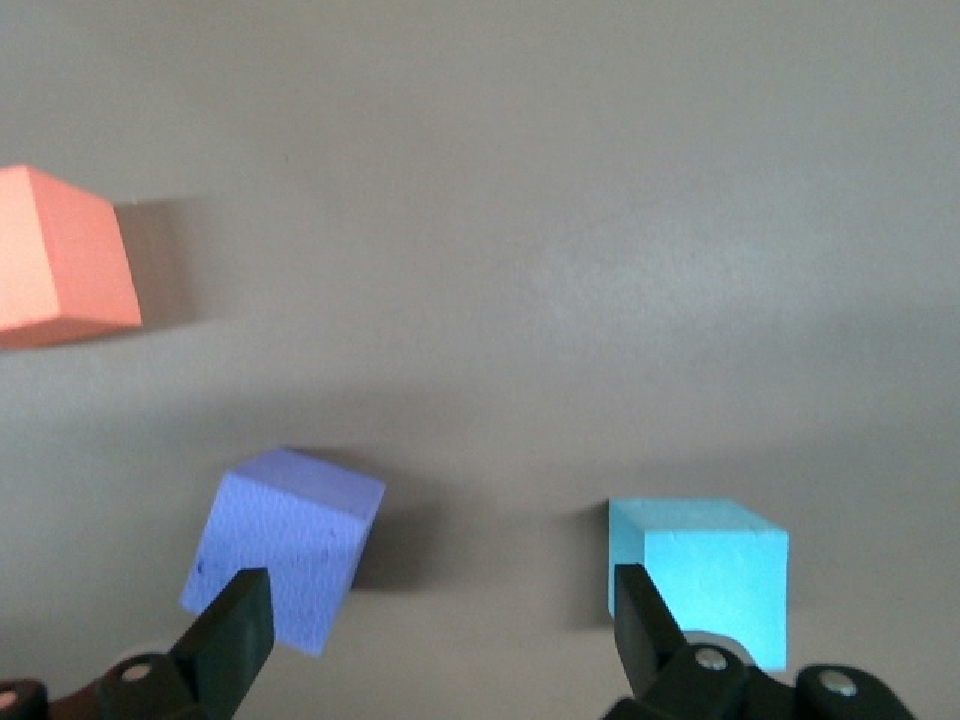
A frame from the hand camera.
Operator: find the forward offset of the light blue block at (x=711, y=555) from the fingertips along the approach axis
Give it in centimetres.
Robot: Roughly 7.5 cm.
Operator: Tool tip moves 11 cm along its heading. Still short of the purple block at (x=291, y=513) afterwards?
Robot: No.
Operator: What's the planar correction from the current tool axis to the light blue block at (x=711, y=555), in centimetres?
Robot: 10.8 cm to the right, 3.1 cm down.
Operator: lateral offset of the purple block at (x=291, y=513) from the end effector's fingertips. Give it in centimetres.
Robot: 6.6 cm to the left.
